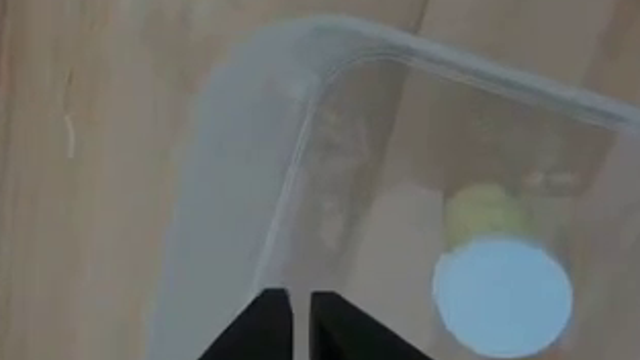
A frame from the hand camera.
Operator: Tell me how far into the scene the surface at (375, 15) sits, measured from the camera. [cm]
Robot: About 19.8 cm.
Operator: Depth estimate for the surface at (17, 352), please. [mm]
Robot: About 249 mm.
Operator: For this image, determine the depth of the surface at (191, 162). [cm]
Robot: About 21.8 cm.
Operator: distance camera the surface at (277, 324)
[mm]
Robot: About 90 mm.
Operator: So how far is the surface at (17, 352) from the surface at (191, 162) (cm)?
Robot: About 11.2 cm.
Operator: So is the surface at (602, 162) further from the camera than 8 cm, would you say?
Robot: Yes.
